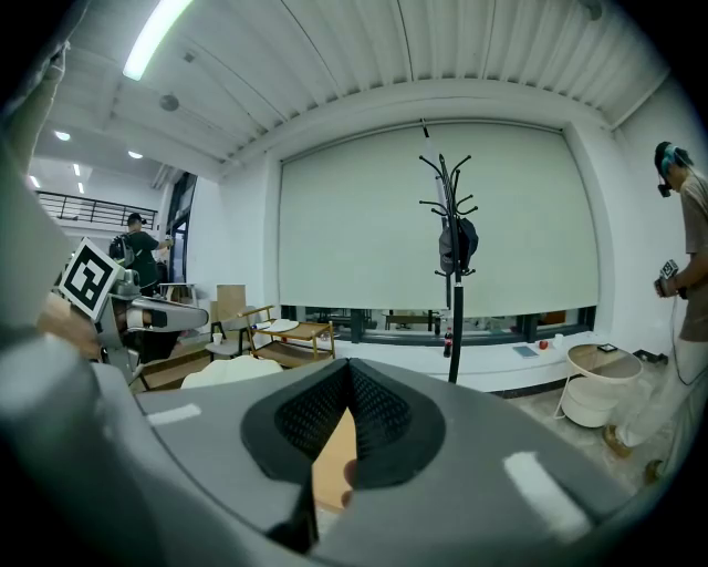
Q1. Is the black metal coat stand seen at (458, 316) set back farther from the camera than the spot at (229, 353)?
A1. No.

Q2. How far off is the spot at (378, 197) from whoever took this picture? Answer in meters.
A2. 1.448 meters.

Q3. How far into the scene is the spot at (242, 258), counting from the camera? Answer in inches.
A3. 71.4 inches.

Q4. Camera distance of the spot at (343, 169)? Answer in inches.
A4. 61.8 inches.

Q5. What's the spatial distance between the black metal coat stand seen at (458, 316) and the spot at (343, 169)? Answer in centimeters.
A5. 164.8 centimeters.

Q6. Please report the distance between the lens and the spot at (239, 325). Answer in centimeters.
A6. 162.8 centimeters.

